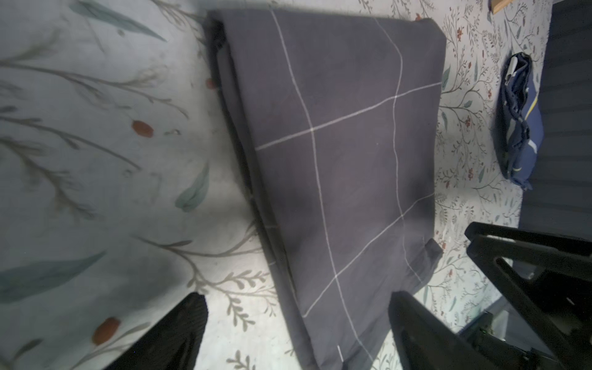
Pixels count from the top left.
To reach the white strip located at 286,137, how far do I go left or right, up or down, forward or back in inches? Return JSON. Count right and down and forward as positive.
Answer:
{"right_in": -0.2, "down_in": -2.4, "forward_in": 1.6}
